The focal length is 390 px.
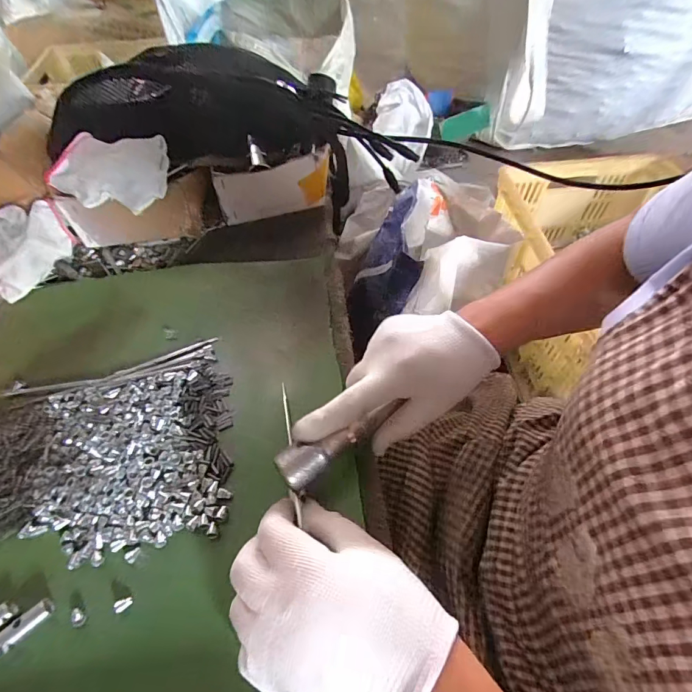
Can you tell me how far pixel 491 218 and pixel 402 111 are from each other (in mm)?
452

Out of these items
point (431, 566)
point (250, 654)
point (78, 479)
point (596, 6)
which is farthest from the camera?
point (596, 6)

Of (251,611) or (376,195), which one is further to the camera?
(376,195)

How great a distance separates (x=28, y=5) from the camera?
1.573 m

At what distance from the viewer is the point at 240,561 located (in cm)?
22.9

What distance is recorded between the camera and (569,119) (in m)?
1.099

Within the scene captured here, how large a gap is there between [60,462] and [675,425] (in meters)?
0.385

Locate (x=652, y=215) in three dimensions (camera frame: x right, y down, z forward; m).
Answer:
(0.226, -0.096, 0.290)

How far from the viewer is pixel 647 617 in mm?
176

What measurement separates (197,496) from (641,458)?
0.271 meters

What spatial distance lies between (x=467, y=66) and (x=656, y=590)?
142.2 centimetres

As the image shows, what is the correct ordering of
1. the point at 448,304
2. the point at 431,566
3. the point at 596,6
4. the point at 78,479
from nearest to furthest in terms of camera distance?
the point at 78,479 < the point at 431,566 < the point at 448,304 < the point at 596,6

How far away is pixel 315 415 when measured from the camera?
0.267 m

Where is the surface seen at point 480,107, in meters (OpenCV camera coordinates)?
(0.358, -0.633, 1.044)

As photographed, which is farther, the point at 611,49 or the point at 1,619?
the point at 611,49

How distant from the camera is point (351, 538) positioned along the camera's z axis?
0.239 m

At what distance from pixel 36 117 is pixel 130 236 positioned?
14.9 centimetres

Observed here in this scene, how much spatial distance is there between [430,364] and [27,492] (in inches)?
11.98

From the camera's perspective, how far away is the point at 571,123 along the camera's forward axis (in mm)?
1110

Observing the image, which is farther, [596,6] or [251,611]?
[596,6]

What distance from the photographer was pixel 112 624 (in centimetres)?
24.6

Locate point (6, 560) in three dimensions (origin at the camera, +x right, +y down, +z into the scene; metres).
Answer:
(-0.228, 0.144, 0.265)

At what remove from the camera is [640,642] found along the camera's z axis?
178 millimetres
